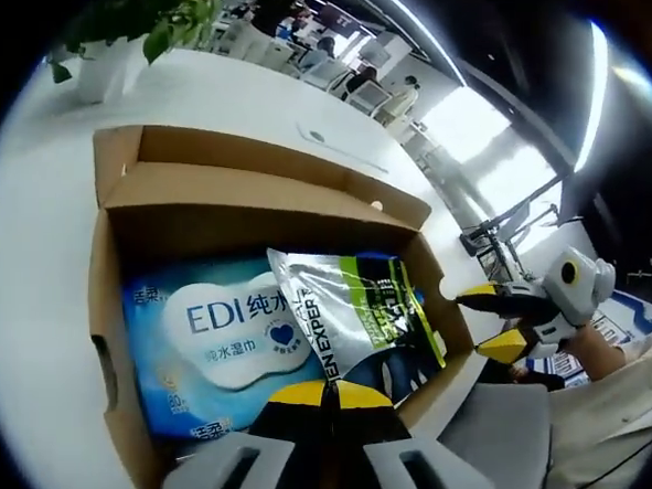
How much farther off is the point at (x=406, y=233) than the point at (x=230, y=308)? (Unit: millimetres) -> about 115 mm
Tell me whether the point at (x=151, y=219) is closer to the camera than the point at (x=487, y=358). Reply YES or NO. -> YES
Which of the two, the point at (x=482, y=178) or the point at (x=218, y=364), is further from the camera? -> the point at (x=482, y=178)
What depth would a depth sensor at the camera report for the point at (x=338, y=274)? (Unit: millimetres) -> about 162 mm
